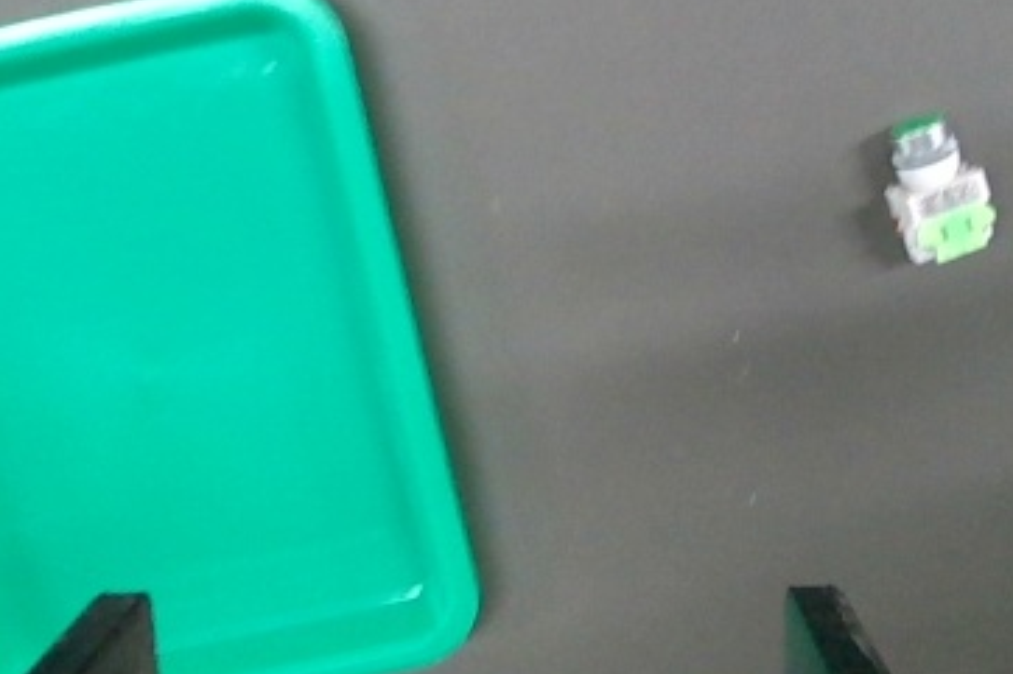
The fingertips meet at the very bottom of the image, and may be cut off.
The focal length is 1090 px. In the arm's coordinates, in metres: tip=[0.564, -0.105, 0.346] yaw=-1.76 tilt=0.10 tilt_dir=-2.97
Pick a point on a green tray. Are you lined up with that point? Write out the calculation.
Green tray: at (82, 253)
Going straight down, the gripper lands at: (493, 249)
Gap right in the image ~ -0.190 m
Gap up in the image ~ 0.003 m
Image right, in the arm's axes = (cos(yaw), sin(yaw)) = (cos(-1.76), sin(-1.76)) = (-0.188, -0.982)
Image up, in the arm's axes = (-sin(yaw), cos(yaw)) = (0.982, -0.188)
Move = gap right * image right + gap up * image up = -0.190 * (-0.188, -0.982) + 0.003 * (0.982, -0.188) = (0.039, 0.186) m
Target = tip + move = (0.564, -0.105) + (0.039, 0.186) = (0.603, 0.081) m
Distance to move = sqrt(0.039**2 + 0.186**2) = 0.190 m
Lined up (within 0.02 m)? 0.190 >= 0.02, so no
